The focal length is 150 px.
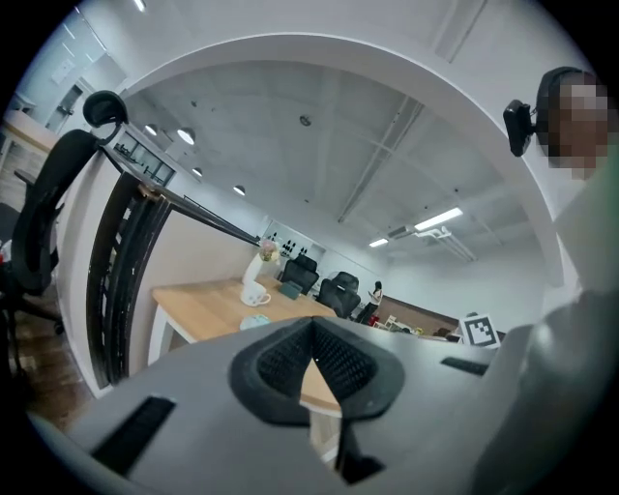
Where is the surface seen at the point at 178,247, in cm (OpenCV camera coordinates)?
(-38.4, 0.7, 33.5)

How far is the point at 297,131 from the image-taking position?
2.772m

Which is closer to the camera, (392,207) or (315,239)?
(392,207)

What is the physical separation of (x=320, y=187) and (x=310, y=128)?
2.005m

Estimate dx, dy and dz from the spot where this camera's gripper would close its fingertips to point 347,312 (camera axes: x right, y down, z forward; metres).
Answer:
(0.423, 0.755, 1.487)

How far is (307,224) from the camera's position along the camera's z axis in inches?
227.15

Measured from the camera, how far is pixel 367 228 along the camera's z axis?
5.312 m

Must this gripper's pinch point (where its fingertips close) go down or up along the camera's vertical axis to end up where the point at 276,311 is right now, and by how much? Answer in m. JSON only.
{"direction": "down", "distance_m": 0.282}

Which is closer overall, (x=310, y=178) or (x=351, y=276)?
(x=351, y=276)

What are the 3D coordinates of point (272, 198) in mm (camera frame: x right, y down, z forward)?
(-1555, -1838, 5561)

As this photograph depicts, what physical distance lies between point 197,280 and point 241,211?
18.066 feet

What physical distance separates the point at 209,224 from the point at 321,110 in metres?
2.976

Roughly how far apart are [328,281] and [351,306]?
0.405m

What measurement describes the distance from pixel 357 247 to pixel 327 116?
4.592 meters

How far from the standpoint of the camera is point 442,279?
292.7 cm

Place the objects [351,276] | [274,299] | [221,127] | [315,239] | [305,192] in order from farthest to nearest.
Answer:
[315,239] > [305,192] > [221,127] > [351,276] > [274,299]

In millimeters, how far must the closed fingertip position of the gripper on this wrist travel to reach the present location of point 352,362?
48

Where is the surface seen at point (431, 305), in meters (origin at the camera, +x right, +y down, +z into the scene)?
(3.044, 1.533, 2.895)

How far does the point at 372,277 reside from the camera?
544.2 cm

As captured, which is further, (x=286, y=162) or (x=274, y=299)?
(x=286, y=162)

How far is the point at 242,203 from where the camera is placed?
5301 millimetres

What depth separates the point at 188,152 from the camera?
13.320 feet

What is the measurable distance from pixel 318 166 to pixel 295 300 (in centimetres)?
362.6

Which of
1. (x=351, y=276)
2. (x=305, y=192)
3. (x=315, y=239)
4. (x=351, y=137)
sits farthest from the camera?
(x=315, y=239)

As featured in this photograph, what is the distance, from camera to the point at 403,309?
3.751 m

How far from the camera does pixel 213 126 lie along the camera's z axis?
308.0 cm

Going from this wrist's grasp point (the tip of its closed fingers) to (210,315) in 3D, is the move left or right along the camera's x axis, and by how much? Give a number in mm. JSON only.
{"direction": "left", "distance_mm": 313}
